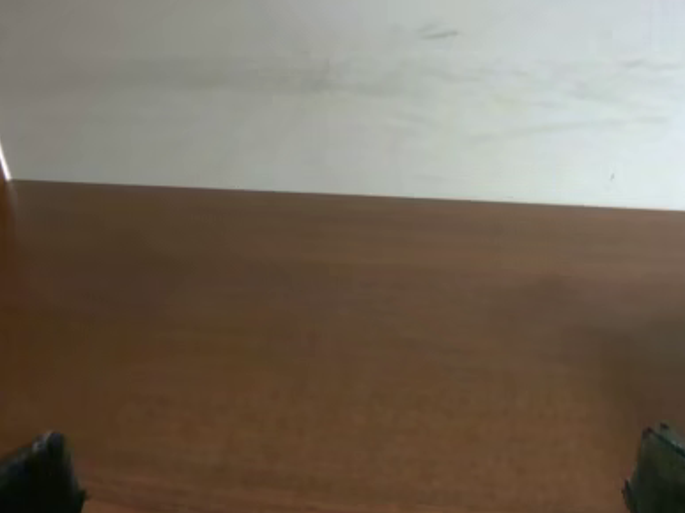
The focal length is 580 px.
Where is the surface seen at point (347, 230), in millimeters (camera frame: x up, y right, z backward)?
(25, 6, -571)

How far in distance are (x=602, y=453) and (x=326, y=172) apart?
422 mm

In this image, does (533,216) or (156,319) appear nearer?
(156,319)

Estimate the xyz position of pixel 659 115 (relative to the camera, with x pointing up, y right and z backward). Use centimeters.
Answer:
(13.6, 30.6, -54.3)

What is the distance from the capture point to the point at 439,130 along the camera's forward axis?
1.949 feet

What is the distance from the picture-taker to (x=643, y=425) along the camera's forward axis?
1.074ft

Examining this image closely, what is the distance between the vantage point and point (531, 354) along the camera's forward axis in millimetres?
389

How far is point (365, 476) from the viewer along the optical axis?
1.005ft

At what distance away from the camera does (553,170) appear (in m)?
0.59

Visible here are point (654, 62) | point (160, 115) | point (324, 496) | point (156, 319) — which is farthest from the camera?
point (160, 115)

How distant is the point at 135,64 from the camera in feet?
2.07

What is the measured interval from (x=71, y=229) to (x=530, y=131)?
480 millimetres

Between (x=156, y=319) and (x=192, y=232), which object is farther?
(x=192, y=232)

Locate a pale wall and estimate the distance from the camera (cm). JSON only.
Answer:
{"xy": [411, 62], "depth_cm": 56.7}

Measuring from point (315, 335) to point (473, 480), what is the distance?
6.33 inches

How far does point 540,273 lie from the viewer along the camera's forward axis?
0.48 meters

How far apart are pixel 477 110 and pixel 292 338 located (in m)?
0.31

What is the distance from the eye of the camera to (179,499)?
0.30 meters
